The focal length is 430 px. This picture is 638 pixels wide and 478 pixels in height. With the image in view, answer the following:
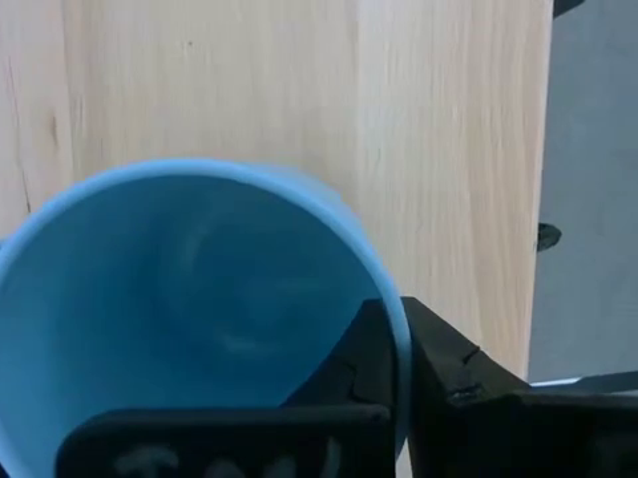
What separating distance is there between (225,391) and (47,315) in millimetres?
60

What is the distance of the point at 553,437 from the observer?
35 mm

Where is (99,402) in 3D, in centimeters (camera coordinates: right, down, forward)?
(-5.7, 4.2, 11.4)

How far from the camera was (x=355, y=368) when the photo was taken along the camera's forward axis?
0.069 meters

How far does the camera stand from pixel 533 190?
0.622 ft

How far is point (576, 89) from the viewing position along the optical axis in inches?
49.42

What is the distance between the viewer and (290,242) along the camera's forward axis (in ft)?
0.496

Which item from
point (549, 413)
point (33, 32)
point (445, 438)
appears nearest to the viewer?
point (549, 413)

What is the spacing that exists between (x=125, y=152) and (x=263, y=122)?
0.051m

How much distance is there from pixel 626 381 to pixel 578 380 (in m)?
0.201

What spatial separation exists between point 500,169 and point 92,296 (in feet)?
0.533

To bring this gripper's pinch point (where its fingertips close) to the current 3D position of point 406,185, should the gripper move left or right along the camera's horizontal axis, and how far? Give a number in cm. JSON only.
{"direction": "right", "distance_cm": 2.0}

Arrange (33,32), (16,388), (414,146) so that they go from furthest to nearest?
(33,32) → (414,146) → (16,388)

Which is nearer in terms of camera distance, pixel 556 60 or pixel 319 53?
pixel 319 53

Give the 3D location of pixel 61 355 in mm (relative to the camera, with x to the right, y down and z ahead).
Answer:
(-63, 29, 109)

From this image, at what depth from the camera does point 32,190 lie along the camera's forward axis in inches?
11.56

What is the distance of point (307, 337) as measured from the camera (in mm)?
153

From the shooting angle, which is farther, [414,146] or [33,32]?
[33,32]

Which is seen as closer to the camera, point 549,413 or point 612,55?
point 549,413

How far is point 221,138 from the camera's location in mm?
166

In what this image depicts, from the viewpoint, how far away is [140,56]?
158 mm

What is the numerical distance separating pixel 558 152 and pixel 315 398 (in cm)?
144.6

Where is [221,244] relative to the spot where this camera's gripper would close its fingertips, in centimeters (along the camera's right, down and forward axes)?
(-5.0, -1.7, 4.1)

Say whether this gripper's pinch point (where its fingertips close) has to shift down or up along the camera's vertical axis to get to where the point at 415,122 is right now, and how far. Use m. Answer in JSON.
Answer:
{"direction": "up", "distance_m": 0.067}

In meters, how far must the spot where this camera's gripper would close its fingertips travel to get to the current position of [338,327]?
0.044

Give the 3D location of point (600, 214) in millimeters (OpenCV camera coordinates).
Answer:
(901, -79, 1330)

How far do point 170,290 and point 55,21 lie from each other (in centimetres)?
23.7
